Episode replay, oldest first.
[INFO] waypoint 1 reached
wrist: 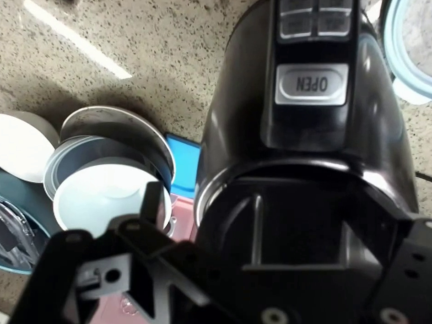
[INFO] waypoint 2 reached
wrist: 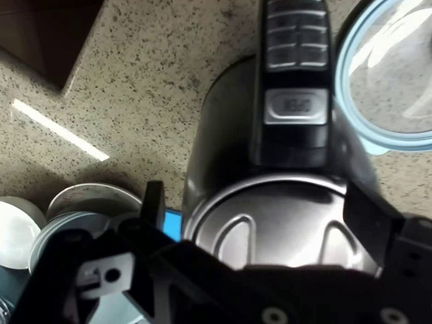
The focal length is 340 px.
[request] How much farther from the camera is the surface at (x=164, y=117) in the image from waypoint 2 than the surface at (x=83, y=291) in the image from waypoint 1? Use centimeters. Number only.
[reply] 32.1
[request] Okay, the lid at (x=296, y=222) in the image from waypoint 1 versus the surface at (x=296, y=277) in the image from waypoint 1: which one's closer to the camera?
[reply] surface at (x=296, y=277) in the image from waypoint 1
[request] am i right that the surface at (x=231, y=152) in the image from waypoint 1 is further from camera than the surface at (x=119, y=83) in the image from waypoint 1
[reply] no
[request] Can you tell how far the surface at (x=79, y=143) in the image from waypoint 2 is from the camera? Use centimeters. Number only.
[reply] 45.1
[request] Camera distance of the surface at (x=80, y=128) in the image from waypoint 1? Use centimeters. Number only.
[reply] 44.3
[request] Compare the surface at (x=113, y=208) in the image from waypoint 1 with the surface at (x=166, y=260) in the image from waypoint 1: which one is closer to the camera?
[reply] surface at (x=166, y=260) in the image from waypoint 1
